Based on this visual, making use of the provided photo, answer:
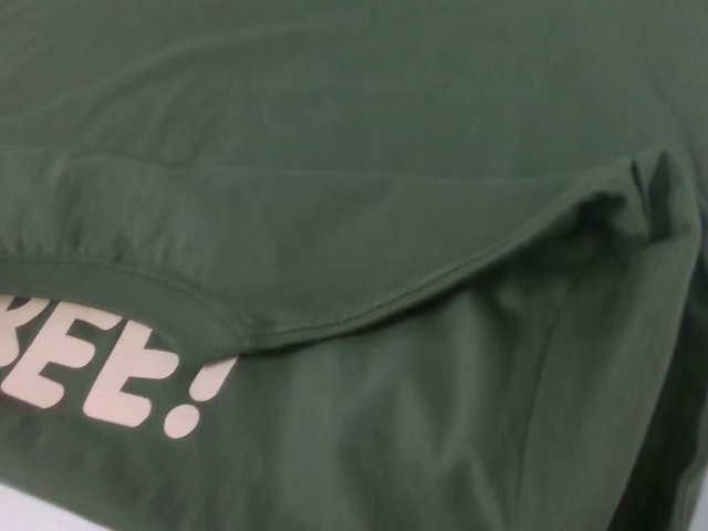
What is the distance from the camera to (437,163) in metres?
0.307

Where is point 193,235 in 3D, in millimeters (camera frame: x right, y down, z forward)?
(-79, -15, 315)

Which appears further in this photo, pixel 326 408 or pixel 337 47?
pixel 337 47

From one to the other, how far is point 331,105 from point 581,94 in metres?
0.123

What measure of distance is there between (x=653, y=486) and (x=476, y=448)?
0.176 ft

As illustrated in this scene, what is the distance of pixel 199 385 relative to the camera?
0.263 meters

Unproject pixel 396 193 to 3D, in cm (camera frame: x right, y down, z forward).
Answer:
(1.6, -3.4, 30.2)

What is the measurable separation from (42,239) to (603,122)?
0.274 m

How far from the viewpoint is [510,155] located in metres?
0.300

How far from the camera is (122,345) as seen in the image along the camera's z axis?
285mm

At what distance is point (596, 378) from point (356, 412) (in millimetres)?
83

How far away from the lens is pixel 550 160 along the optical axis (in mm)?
293

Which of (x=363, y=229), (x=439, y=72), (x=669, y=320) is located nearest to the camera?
(x=669, y=320)

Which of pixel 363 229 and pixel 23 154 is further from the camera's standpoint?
pixel 23 154

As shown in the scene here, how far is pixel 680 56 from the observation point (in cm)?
31.3

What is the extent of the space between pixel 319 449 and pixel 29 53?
370 millimetres

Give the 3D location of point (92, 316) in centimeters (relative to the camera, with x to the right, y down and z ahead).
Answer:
(-11.9, 2.2, 29.8)

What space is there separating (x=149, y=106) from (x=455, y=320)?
233 millimetres

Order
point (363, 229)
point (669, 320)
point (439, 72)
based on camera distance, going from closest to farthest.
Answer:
point (669, 320), point (363, 229), point (439, 72)

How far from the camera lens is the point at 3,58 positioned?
46.2cm

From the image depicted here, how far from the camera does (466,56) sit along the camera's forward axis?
34.9cm

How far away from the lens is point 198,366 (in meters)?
0.269
